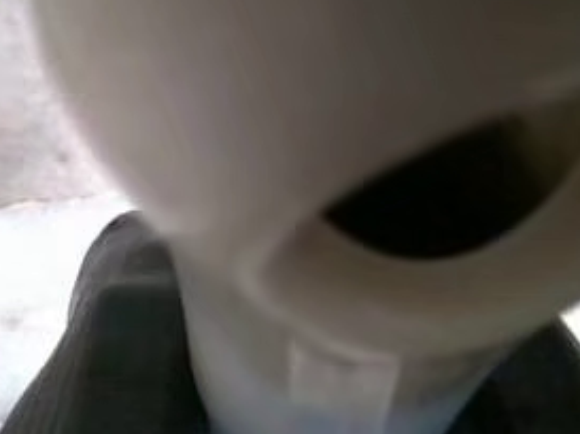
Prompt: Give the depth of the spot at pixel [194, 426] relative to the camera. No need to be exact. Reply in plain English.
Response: About 65 millimetres.

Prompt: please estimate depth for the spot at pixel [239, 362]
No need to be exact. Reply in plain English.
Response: 65 millimetres from the camera.

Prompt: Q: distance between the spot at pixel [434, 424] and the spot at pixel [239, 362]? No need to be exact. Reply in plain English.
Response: I get 16 millimetres.

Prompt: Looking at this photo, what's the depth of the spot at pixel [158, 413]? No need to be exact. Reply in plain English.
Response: Around 64 millimetres.

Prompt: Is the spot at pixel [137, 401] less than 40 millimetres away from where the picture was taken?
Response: No

